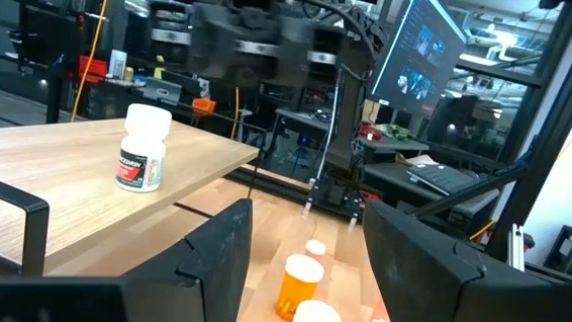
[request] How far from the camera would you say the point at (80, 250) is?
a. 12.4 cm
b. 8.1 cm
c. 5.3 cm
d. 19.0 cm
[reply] d. 19.0 cm
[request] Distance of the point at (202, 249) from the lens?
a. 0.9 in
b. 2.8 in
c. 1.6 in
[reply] b. 2.8 in
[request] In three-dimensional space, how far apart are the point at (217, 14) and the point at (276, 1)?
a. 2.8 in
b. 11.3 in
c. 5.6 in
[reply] a. 2.8 in
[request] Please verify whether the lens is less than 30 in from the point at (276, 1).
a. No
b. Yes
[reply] b. Yes
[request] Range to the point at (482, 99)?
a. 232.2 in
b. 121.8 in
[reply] b. 121.8 in
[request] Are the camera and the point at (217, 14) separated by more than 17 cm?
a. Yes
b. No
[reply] a. Yes
